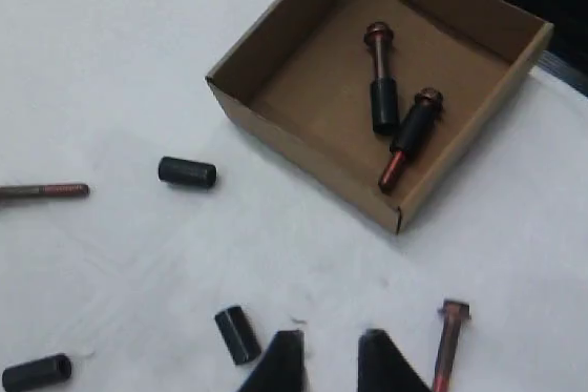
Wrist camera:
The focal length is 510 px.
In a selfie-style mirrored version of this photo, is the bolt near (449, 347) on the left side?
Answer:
yes
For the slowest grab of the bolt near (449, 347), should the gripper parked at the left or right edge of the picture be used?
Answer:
left
